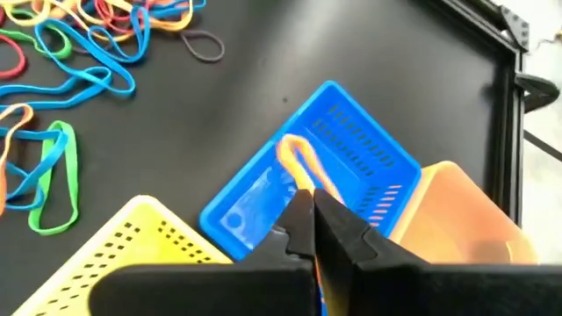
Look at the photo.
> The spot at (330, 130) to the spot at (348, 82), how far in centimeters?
approx 8.3 cm
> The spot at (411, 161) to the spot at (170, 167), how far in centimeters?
approx 19.6 cm
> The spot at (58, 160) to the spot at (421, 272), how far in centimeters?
approx 24.2 cm
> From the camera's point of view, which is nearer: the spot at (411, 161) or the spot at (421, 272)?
It looks like the spot at (421, 272) is nearer.
